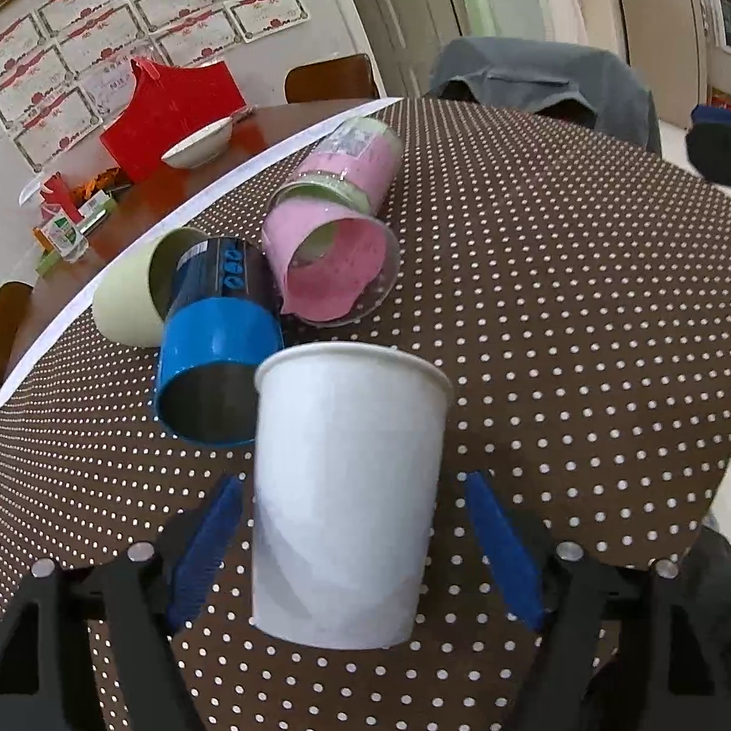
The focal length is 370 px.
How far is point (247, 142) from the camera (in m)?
0.576
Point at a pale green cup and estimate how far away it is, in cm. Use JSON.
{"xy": [128, 307], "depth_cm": 20.7}
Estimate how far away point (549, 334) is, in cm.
17.0
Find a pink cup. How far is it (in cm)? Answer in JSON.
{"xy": [332, 268], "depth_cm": 19.3}
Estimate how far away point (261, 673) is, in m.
0.118
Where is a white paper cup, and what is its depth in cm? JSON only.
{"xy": [347, 502], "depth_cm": 9.3}
